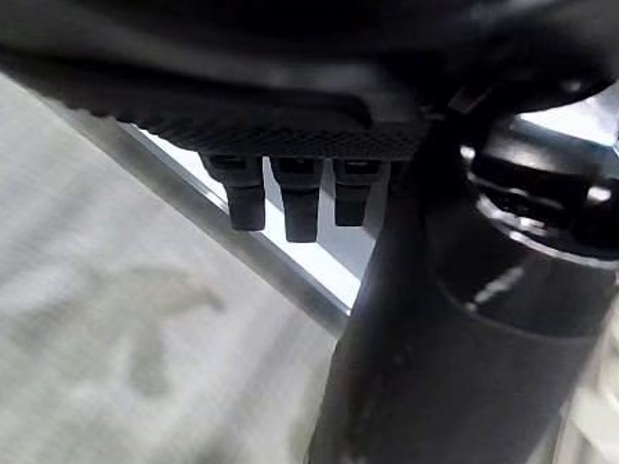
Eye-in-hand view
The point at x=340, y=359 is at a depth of 7.8 cm.
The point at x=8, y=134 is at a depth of 58.3 cm.
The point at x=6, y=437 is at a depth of 51.1 cm.
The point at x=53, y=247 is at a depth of 57.2 cm.
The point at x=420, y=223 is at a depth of 6.0 cm.
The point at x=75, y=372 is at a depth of 55.1 cm.
